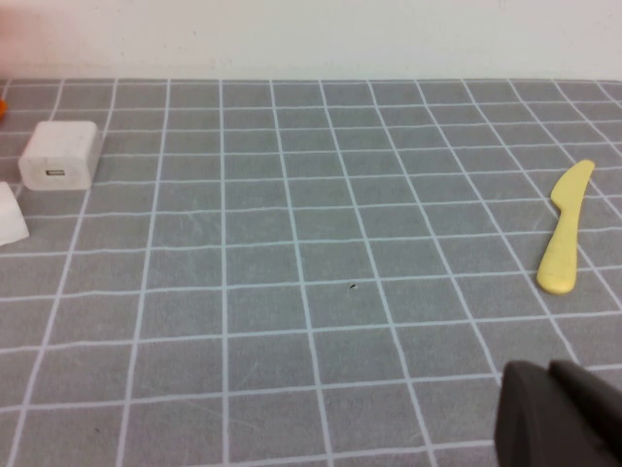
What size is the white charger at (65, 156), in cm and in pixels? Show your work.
True size ≈ 5.6 cm
Edge pixels: (21, 156), (99, 156)
Apparent size = 99 − 21 = 78 px
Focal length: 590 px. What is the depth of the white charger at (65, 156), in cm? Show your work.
Distance from the camera = focal length × true size ÷ apparent size = 590 × 5.6 ÷ 78 = 42.4 cm
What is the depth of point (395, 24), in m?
0.588
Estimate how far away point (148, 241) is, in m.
0.401
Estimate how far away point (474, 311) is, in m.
0.374
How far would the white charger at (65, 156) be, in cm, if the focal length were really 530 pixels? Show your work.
Distance from the camera = focal length × true size ÷ apparent size = 530 × 5.6 ÷ 78 = 38.1 cm
